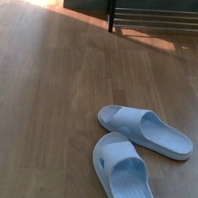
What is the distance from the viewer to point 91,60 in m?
1.084

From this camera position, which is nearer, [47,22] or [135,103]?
[135,103]

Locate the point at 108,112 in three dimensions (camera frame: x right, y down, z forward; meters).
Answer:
(0.022, 0.033, 0.841)

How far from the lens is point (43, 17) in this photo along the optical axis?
133.8 cm

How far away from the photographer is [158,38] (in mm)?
1244

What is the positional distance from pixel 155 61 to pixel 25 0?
2.520 ft

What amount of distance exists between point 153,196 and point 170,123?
231mm

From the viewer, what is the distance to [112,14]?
1.260 metres

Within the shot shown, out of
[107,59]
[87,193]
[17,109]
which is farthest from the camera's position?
[107,59]

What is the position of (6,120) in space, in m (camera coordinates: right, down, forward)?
(-0.243, 0.057, 0.819)

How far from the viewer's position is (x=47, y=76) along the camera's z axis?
3.239 feet

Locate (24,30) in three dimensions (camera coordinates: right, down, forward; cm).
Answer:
(-30.3, -27.7, 123.9)

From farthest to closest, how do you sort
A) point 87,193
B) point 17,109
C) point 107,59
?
point 107,59 → point 17,109 → point 87,193

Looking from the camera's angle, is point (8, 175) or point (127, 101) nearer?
point (8, 175)

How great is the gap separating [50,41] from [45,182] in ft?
2.049

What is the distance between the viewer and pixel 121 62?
1.088 m

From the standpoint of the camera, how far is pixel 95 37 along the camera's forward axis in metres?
1.220

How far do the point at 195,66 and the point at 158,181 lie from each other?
513 millimetres

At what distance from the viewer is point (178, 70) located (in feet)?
3.516

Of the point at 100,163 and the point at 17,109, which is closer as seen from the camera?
the point at 100,163

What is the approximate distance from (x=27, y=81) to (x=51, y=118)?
0.184 meters

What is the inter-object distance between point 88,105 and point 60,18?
59.9 centimetres

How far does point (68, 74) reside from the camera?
1.008 m
